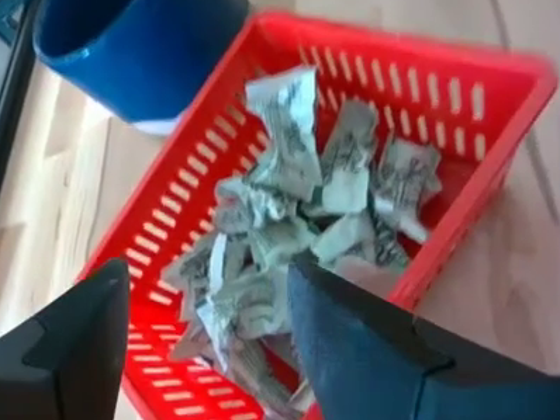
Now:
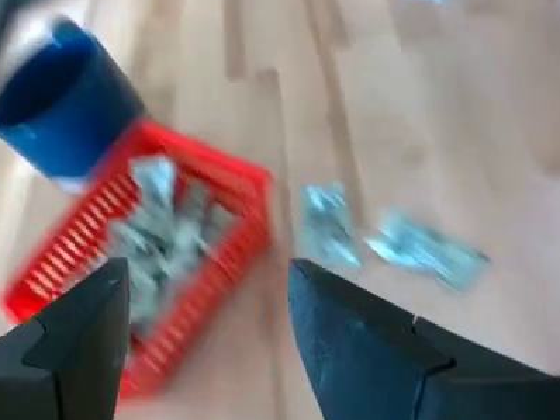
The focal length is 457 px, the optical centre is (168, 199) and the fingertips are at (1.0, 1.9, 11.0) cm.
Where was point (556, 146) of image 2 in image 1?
out of view
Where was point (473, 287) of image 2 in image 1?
out of view
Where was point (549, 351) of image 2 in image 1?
out of view
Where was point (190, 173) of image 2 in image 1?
[343, 90]
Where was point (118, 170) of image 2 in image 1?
[226, 97]
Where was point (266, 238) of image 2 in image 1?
[499, 190]
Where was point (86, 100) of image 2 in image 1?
out of view
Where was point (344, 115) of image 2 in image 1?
out of view
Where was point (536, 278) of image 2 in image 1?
out of view
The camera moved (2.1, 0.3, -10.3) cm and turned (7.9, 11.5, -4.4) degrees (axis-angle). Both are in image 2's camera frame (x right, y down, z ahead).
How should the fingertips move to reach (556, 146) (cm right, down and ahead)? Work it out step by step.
Match in image 1: out of view, so can't triangulate
Depth ≈ 23.6 cm
Right of the camera ≈ 20.3 cm
Down from the camera ≈ -2.8 cm
From the fingertips = (right, down, depth) - fingertips = (20.3, -2.8, 23.6) - (1.0, 1.9, 11.0) = (19.3, -4.7, 12.6) cm
Between the fingers? no
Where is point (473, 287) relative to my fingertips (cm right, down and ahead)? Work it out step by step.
Match in image 1: out of view, so can't triangulate
Depth ≈ 22.1 cm
Right of the camera ≈ 14.9 cm
Down from the camera ≈ 4.3 cm
From the fingertips = (right, down, depth) - fingertips = (14.9, 4.3, 22.1) - (1.0, 1.9, 11.0) = (13.9, 2.4, 11.1) cm
Between the fingers? no
